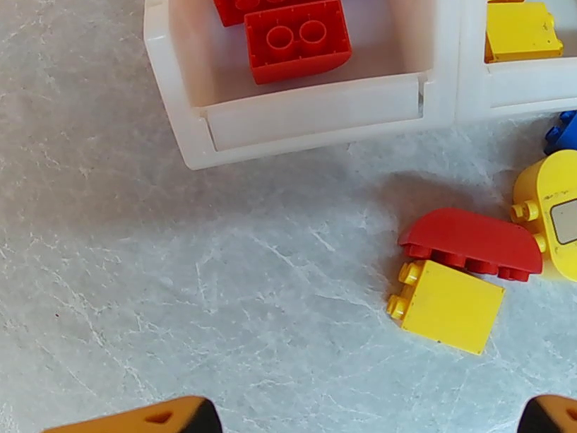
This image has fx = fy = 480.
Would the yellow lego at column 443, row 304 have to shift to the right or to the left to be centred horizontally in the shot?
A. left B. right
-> A
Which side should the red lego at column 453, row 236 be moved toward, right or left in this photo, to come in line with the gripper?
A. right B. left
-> B
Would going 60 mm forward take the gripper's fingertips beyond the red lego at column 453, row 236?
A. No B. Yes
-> A
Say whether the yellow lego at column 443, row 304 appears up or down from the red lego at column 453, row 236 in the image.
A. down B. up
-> A
